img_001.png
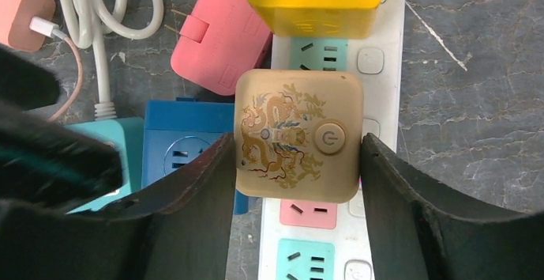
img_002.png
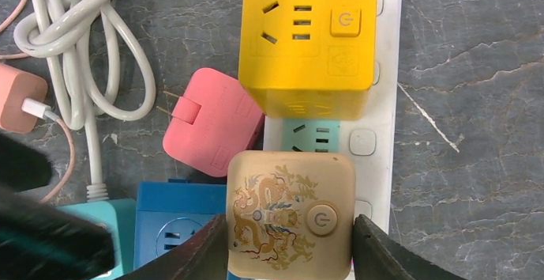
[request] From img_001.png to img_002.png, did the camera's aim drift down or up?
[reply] up
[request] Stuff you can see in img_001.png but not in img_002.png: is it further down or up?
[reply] down
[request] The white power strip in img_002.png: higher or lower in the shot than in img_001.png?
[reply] lower
